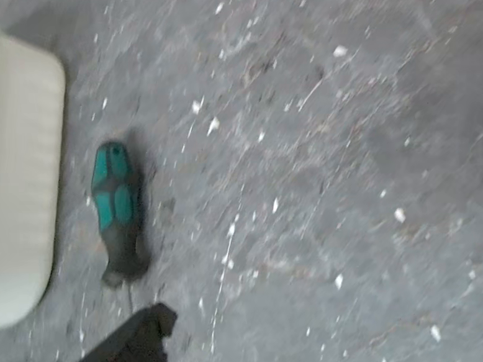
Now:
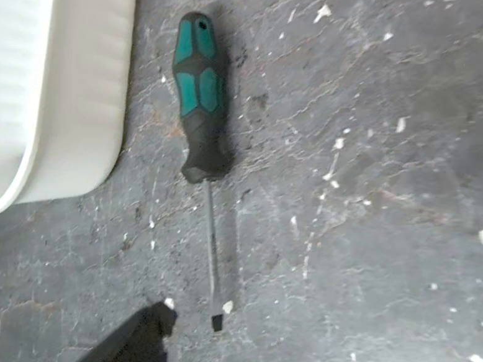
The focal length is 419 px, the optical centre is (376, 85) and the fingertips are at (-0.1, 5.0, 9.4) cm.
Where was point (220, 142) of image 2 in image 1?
[137, 248]
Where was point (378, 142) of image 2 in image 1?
[260, 222]
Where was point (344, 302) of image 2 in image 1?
out of view
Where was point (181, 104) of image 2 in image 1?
[99, 220]
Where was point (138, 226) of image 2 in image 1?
[69, 342]
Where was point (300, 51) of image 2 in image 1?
[198, 160]
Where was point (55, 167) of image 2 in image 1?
out of view
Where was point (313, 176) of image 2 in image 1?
[213, 261]
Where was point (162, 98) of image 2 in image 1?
[88, 218]
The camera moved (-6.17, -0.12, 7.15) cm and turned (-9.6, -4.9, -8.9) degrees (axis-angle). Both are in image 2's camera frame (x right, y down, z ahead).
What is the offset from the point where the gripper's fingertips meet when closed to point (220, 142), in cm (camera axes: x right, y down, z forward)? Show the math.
Same point in image 1: (137, 248)
Lens distortion: small
Corrected for the turn = (137, 248) rotated by (9.6, 4.9, 8.9) degrees = (176, 134)
Parallax in x = 176 − 220 = -44 px
Pixels from centre = 176 − 376 = -200 px
Depth = (focal length × move right − pixels from centre × move ahead) / parallax = (419 × (-6.17) − (-200) × 7.15) / (-44) = (-2585.23 − (-1430)) / (-44) = -1155.23 / (-44) = 26.3 cm
Right of the camera ≈ -9.8 cm
Down from the camera ≈ 3.4 cm
Offset = (right, down, depth) − fingertips = (-9.8, 3.4, 26.3) − (-0.1, 5.0, 9.4) = (-9.7, -1.6, 16.9) cm
Is that point where the fingertips would close? no
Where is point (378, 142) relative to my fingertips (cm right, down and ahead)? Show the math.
Same point in image 1: (260, 222)
Lens distortion: small
Corrected for the turn = (260, 222) rotated by (9.6, 4.9, 8.9) degrees = (288, 130)
Parallax in x = 288 − 378 = -90 px
Pixels from centre = 288 − 376 = -88 px
Depth = (focal length × move right − pixels from centre × move ahead) / parallax = (419 × (-6.17) − (-88) × 7.15) / (-90) = (-2585.23 − (-629.2)) / (-90) = -1956.03 / (-90) = 21.7 cm
Right of the camera ≈ 0.1 cm
Down from the camera ≈ 2.8 cm
Offset = (right, down, depth) − fingertips = (0.1, 2.8, 21.7) − (-0.1, 5.0, 9.4) = (0.2, -2.2, 12.3) cm
Is that point where the fingertips would close? no
